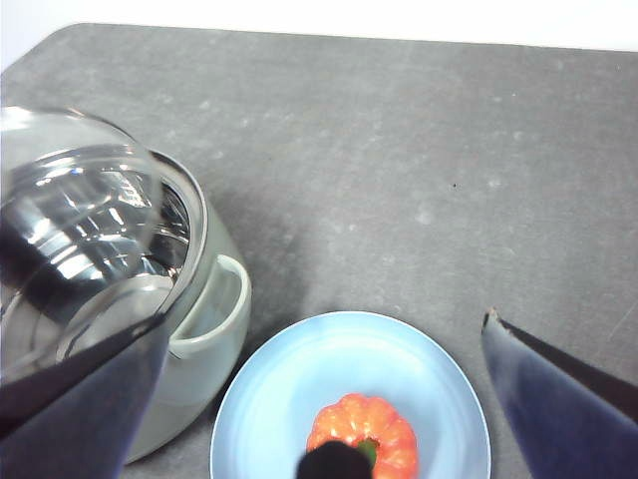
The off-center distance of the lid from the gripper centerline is 22.1 centimeters left.
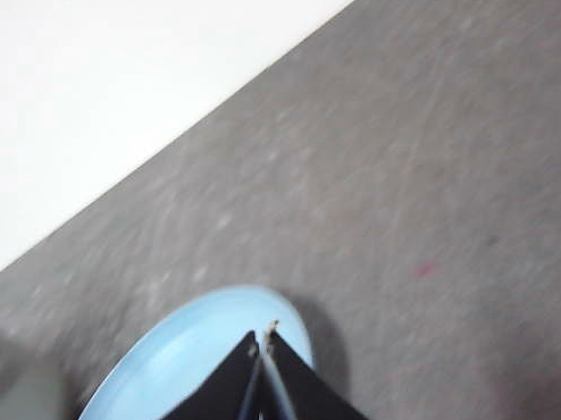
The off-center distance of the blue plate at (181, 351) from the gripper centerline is 5.8 centimeters left.
